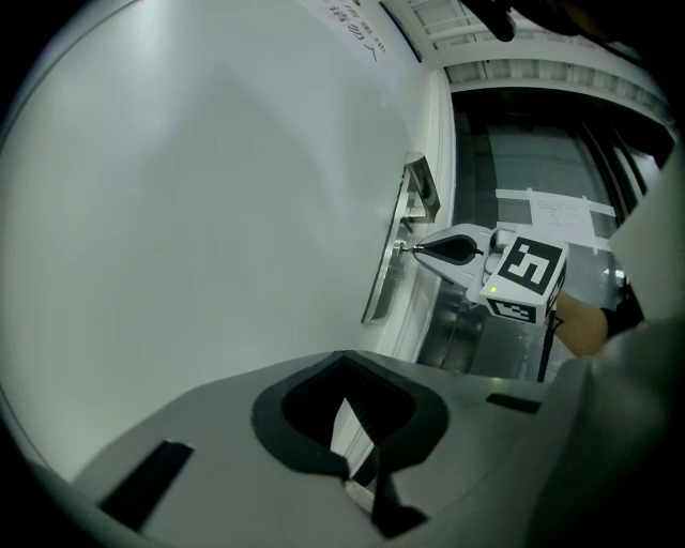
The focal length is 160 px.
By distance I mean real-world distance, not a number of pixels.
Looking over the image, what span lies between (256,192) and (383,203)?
185mm

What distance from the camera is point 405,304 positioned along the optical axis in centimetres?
29.1

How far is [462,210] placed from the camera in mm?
560

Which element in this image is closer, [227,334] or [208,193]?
[208,193]

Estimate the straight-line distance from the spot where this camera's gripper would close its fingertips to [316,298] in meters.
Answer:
0.074

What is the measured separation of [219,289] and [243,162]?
95 mm

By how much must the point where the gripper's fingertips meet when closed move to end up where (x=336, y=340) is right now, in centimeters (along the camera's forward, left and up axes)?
(9.6, 1.6, -3.8)

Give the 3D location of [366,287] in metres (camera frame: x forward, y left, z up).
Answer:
(0.235, -0.036, -0.021)

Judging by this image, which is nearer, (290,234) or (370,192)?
(290,234)

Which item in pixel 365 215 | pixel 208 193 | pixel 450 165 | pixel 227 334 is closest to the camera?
pixel 208 193

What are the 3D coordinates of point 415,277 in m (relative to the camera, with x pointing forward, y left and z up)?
(0.296, -0.142, -0.010)

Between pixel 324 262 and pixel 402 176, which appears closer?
pixel 324 262

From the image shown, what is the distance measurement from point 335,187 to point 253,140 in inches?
3.62

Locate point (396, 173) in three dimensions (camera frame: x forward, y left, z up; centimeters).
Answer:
(24.9, -9.5, 17.4)

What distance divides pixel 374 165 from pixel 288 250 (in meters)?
0.175

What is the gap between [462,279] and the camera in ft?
0.613

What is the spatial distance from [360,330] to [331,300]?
8.8 cm

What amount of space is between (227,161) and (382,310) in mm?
271

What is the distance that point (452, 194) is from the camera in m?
0.371

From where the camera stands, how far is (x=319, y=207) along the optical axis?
0.152m

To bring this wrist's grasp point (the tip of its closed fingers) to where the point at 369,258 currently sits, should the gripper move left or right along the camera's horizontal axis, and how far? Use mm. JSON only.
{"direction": "right", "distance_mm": 31}

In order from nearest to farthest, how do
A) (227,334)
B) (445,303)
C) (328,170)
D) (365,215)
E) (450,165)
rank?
(227,334), (328,170), (365,215), (450,165), (445,303)

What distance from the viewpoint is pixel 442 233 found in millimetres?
216

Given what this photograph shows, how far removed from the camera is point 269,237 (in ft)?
0.401

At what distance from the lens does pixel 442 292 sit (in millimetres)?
530

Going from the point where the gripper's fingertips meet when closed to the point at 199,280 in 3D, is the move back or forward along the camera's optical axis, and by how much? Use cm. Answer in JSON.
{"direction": "back", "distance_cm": 2.1}

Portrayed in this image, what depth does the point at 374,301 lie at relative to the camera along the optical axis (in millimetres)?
244
